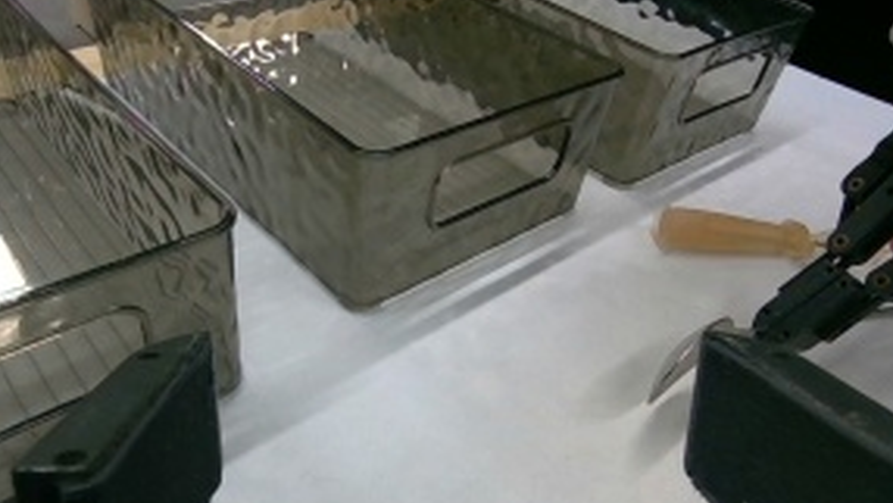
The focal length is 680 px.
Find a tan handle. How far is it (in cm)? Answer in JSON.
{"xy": [713, 232], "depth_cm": 33.9}
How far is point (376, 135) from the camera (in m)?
0.39
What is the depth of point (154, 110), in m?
0.36
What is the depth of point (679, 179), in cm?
39.2
